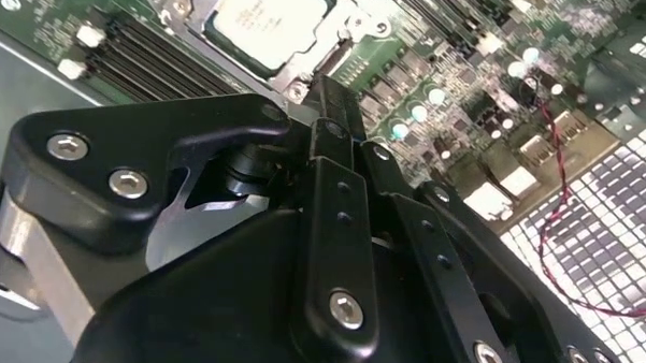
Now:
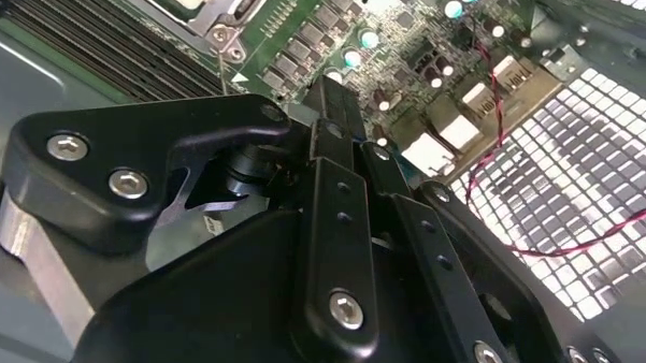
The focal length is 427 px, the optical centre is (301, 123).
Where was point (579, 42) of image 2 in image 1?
[634, 100]
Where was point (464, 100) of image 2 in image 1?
[520, 148]
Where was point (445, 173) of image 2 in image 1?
[503, 218]
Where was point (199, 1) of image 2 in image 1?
[280, 62]
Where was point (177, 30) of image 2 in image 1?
[255, 86]
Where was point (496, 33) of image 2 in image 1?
[554, 91]
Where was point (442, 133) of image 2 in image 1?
[501, 181]
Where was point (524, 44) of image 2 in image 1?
[579, 100]
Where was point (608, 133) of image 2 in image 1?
out of view
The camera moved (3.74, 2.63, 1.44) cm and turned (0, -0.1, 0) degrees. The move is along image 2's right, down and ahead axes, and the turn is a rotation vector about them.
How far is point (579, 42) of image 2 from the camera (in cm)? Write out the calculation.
Same point in image 1: (634, 100)
Lens distortion: small
Without the rotation = (634, 100) rotated by (0, 0.1, 0) degrees = (635, 100)
Shift in y = 100 - 42 = 58 px
Pixels from centre = 100 - 123 = -23 px
Depth = (focal length * move down - pixels from centre * move ahead) / shift = (427 * 2.63 - (-23) * 1.44) / 58 = (1123.01 - (-33.12)) / 58 = 1156.13 / 58 = 19.9 cm
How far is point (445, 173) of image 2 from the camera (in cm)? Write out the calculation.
Same point in image 1: (503, 218)
Lens distortion: small
Without the rotation = (503, 218) rotated by (0, 0.1, 0) degrees = (504, 218)
Shift in x = 504 - 445 = 59 px
Pixels from centre = 504 - 301 = 203 px
Depth = (focal length * move right - pixels from centre * move ahead) / shift = (427 * 3.74 - 203 * 1.44) / 59 = (1596.98 - 292.32) / 59 = 1304.66 / 59 = 22.1 cm
